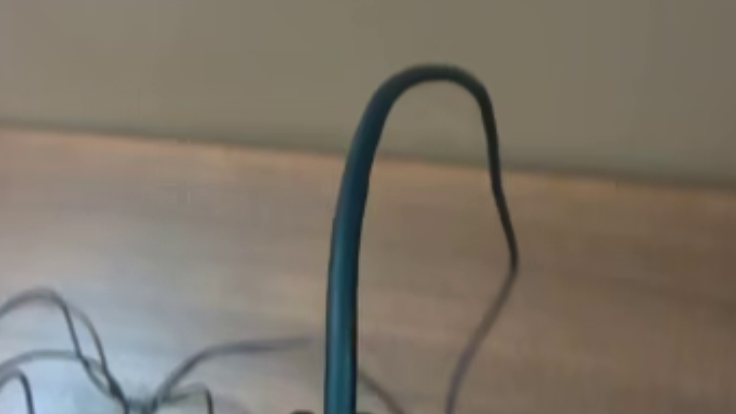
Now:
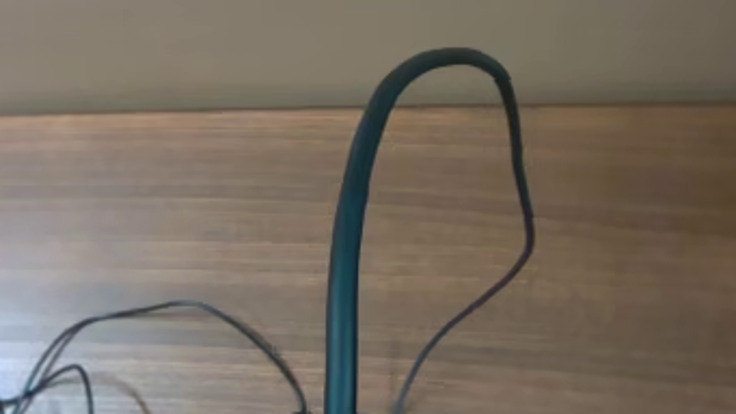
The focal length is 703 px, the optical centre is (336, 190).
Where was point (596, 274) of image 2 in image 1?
out of view
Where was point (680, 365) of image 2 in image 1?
out of view
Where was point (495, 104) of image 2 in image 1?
[645, 184]
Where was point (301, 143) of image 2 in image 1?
[441, 201]
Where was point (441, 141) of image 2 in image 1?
[584, 215]
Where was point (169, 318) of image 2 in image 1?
[296, 355]
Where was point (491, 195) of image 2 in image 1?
[632, 277]
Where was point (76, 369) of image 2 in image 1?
[203, 392]
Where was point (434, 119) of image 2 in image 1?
[580, 192]
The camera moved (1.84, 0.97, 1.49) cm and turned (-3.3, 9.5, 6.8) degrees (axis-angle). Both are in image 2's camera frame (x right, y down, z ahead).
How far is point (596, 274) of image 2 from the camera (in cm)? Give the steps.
In image 1: out of view, so can't triangulate
Depth ≈ 53.1 cm
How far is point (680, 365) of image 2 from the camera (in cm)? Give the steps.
In image 1: out of view, so can't triangulate
Depth ≈ 48.7 cm
